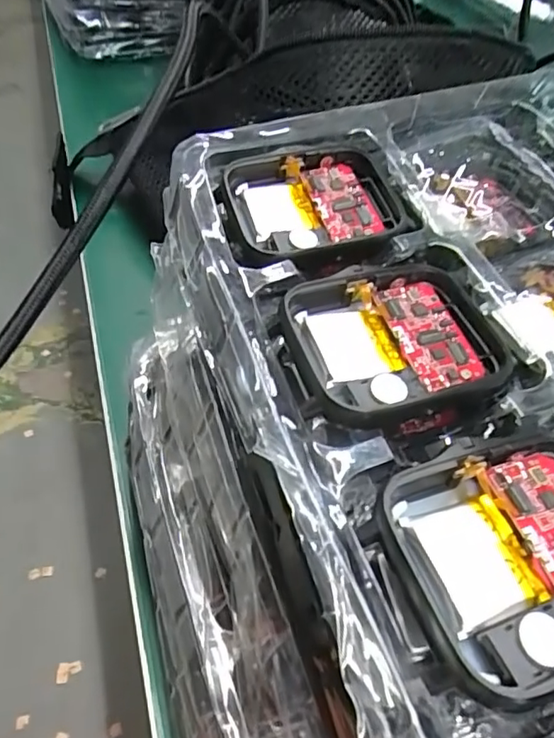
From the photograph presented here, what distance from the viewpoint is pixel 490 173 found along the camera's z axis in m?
0.16

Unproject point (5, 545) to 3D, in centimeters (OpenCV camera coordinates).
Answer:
(-44.6, 28.9, 92.4)

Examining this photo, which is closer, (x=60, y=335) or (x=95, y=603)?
(x=95, y=603)

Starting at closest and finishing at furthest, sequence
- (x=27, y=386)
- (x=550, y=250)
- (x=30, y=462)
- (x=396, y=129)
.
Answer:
(x=550, y=250)
(x=396, y=129)
(x=30, y=462)
(x=27, y=386)

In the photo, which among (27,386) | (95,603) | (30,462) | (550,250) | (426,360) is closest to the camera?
(426,360)

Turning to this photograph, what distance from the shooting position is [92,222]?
15.2 centimetres

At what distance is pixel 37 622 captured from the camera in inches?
34.11

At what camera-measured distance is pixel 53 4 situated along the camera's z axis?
19.55 inches

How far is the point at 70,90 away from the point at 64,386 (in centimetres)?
69.3

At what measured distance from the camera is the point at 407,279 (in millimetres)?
133

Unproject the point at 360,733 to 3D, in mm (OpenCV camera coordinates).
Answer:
(12, 51, 79)

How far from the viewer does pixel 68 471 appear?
101.8cm

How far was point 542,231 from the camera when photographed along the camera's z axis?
0.15 meters

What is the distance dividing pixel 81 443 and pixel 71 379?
16.1 centimetres

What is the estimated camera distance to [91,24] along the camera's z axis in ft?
1.49

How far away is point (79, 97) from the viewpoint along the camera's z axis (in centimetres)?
55.9

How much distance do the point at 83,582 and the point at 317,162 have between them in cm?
90.0

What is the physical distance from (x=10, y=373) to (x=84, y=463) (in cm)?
27.0

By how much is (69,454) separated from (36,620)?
284 mm

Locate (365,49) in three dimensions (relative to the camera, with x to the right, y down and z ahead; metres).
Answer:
(0.041, -0.149, 0.263)

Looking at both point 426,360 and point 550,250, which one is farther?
point 550,250

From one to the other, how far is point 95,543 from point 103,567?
44 mm

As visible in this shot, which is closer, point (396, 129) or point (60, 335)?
point (396, 129)
